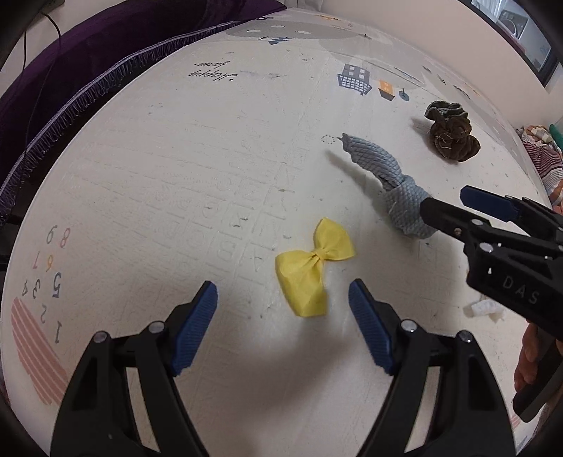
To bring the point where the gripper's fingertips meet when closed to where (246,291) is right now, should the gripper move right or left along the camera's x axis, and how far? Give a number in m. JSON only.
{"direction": "left", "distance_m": 0.024}

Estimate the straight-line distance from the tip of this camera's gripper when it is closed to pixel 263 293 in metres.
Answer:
0.017

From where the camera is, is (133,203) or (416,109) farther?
(416,109)

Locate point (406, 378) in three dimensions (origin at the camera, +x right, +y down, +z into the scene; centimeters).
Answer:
(3.9, 4.7, 4.7)

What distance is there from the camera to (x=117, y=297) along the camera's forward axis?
12.1 cm

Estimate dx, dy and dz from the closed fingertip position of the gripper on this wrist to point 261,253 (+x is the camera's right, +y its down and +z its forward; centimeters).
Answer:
(-1.4, -1.7, 1.8)

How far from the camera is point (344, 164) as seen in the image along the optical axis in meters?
0.191

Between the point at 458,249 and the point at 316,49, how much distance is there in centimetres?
40.8

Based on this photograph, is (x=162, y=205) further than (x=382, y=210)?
No

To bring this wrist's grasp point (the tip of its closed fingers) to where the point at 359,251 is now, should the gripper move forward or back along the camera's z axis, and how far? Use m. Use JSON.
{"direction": "forward", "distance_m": 0.028}

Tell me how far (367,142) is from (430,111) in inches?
6.41

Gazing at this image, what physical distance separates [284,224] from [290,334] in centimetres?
7.8

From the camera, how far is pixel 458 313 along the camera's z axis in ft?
0.482

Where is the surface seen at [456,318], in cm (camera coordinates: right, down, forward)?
(16.9, 8.8, 14.4)

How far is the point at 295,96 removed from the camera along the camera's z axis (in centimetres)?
22.8

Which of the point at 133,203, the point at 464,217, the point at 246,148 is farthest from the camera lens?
the point at 246,148

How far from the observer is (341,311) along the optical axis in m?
0.138

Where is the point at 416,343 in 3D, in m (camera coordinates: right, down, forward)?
(0.050, 0.043, 0.061)

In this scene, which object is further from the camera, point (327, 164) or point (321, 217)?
point (327, 164)

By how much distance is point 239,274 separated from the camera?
14.1cm

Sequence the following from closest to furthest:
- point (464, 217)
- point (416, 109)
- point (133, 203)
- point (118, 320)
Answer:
1. point (464, 217)
2. point (118, 320)
3. point (133, 203)
4. point (416, 109)

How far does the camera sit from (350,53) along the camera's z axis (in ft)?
1.008

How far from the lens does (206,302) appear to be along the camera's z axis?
100 mm

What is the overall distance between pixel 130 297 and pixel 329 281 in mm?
147

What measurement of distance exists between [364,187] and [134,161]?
224 millimetres

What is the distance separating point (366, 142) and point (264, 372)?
184mm

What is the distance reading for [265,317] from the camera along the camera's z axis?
0.132 m
